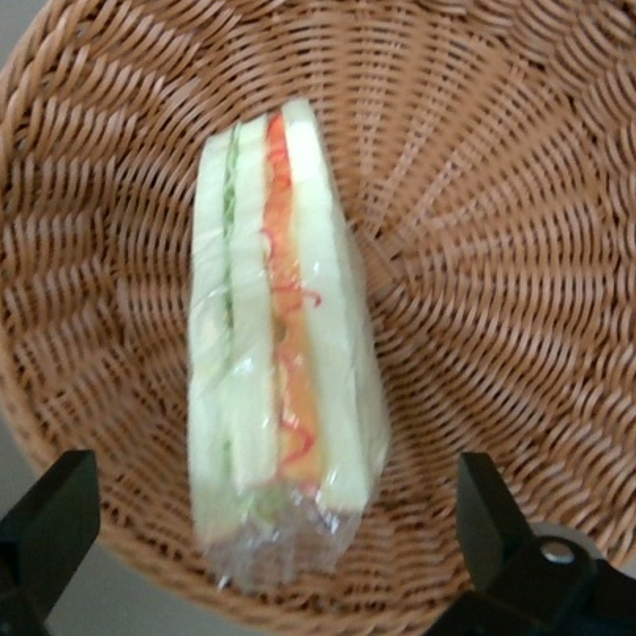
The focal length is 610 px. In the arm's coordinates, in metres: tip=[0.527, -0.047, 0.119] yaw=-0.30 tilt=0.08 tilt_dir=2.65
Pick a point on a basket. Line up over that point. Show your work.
Basket: at (549, 147)
Going straight down, the gripper lands at: (282, 461)
Gap right in the picture ~ 0.094 m
Gap up in the picture ~ 0.086 m
Picture right, in the arm's axes = (cos(yaw), sin(yaw)) = (cos(-0.30), sin(-0.30)) = (0.955, -0.296)
Picture up, in the arm's axes = (-sin(yaw), cos(yaw)) = (0.296, 0.955)
Move = gap right * picture right + gap up * picture up = 0.094 * (0.955, -0.296) + 0.086 * (0.296, 0.955) = (0.115, 0.054) m
Goal = tip + move = (0.527, -0.047) + (0.115, 0.054) = (0.642, 0.007) m
Distance to move = sqrt(0.115**2 + 0.054**2) = 0.127 m
Lined up to begin with (within 0.02 m)? 0.127 >= 0.02, so no
